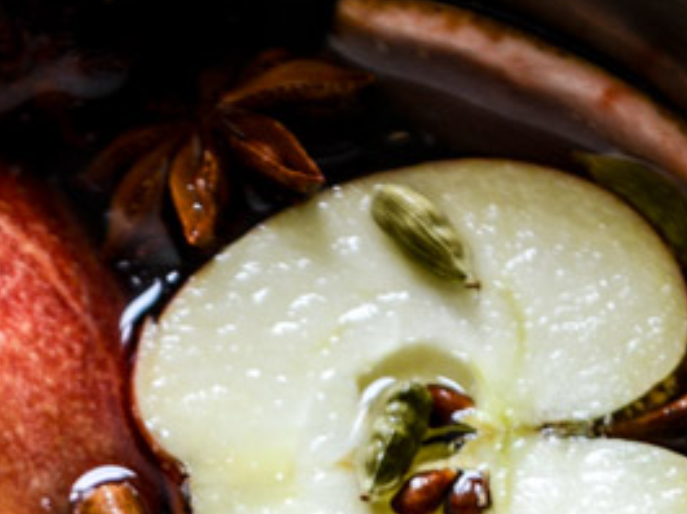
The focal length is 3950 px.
Operator: What's the biggest dimension of the star anise near 221,146, in inches?
Robot: approx. 1.5 inches
Operator: Work out how far the star anise near 221,146 is from the apple half near 524,434. Report lengths in inches.
Robot: approx. 2.3 inches
